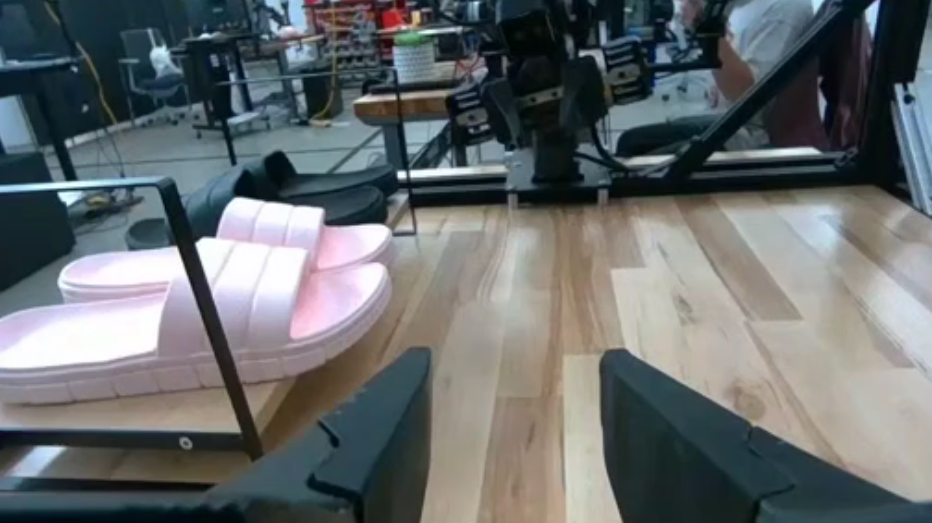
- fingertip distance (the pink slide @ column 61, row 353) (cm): 33.8
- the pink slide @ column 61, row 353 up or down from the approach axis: down
